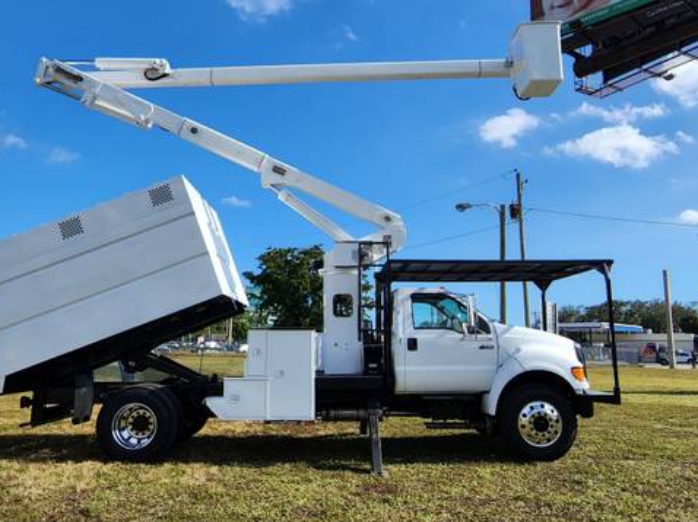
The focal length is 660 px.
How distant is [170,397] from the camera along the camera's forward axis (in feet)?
26.4

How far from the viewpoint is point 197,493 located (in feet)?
20.7

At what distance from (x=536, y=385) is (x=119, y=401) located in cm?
517

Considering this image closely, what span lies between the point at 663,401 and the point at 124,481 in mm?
13870

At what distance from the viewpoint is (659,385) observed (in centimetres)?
2280

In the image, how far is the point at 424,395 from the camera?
337 inches

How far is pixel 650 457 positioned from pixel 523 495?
297cm

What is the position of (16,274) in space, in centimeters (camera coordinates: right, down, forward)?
(-398, 17, 781)

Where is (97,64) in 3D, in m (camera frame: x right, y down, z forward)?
(-3.66, -2.85, 9.45)

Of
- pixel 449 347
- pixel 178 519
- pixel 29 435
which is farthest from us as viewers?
pixel 29 435

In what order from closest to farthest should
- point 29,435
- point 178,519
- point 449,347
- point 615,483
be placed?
point 178,519
point 615,483
point 449,347
point 29,435

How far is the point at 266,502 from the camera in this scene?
6.01 m

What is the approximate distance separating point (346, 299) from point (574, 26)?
70.0 ft

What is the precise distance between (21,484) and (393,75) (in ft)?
22.2

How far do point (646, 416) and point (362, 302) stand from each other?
7.18 m

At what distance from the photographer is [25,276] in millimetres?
7820

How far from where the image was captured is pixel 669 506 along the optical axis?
6.04m

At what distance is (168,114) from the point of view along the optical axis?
949 cm

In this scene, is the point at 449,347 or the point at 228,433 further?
the point at 228,433

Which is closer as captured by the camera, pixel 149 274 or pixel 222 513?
pixel 222 513

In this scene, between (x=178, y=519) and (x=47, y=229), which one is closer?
(x=178, y=519)

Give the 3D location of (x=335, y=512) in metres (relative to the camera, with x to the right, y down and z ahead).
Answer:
(-0.12, 2.18, 5.69)

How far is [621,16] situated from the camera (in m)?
25.0
